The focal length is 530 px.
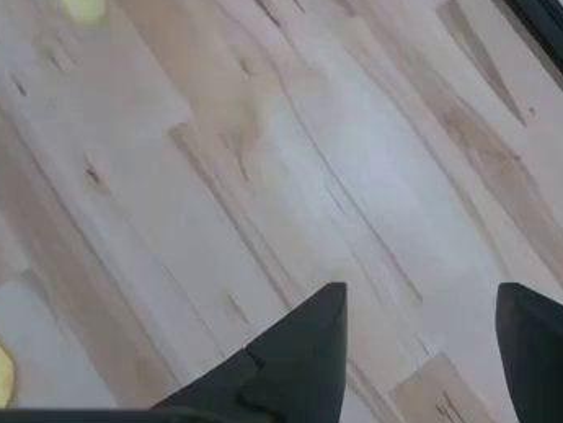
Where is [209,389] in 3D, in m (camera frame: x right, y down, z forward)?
(-0.008, 0.021, 0.065)

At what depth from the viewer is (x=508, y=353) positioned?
0.091 metres

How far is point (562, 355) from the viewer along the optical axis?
0.070 meters

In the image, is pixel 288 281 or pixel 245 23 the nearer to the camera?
pixel 288 281

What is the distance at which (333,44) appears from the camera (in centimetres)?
36.1

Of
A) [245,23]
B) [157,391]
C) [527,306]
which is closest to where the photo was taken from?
[527,306]

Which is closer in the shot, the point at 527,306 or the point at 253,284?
the point at 527,306

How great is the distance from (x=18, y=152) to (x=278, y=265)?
17.7 cm

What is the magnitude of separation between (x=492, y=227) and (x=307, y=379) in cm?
29.3

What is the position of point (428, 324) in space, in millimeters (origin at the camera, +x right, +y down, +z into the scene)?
(92, 71, 322)

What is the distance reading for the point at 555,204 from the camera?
0.329 metres

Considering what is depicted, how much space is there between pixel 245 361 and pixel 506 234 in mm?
298

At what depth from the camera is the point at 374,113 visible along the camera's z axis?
0.350 m

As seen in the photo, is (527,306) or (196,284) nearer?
(527,306)

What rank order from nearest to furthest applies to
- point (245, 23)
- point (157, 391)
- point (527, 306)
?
point (527, 306) < point (157, 391) < point (245, 23)

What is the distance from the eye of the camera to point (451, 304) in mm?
323

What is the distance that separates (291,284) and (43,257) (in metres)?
0.151

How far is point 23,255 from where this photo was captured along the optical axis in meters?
0.350

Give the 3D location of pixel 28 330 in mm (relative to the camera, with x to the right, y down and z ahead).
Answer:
(-147, 70, 341)

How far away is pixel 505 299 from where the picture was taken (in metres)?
0.095

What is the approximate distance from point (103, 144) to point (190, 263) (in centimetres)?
9.5

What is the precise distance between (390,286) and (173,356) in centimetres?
13.8

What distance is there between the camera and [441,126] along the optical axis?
34.5 centimetres
